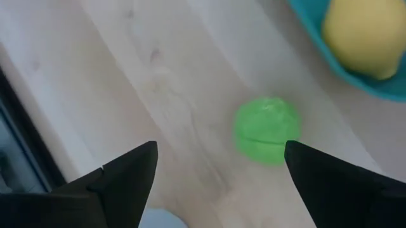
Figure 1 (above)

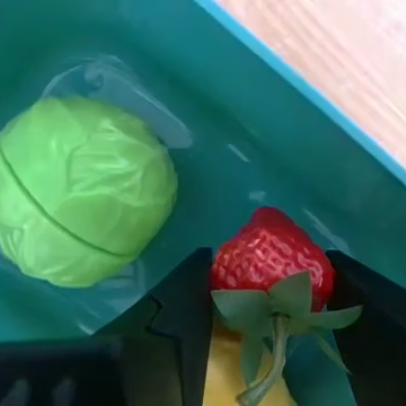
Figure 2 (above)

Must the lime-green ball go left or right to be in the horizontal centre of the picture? Right
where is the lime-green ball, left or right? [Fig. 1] Right
